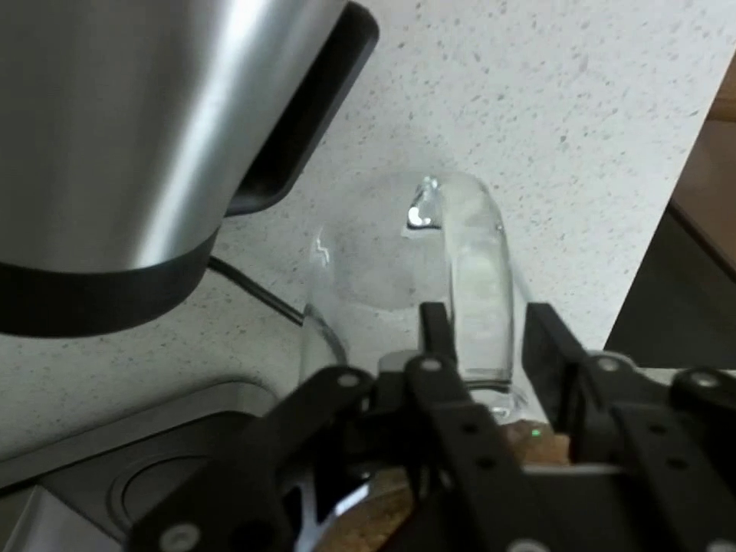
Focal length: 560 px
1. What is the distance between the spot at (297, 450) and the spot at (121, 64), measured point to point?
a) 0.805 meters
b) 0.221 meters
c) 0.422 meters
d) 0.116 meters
d
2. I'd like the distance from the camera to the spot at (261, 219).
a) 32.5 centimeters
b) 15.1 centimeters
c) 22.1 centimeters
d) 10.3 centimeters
a
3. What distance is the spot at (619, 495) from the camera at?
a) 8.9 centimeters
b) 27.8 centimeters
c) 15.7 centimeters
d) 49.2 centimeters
a
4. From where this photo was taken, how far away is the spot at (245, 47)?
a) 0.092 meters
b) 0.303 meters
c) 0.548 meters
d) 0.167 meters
d
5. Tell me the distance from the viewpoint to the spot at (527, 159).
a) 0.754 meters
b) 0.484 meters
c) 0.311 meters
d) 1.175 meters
c
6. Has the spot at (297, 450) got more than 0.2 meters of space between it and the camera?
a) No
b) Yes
a
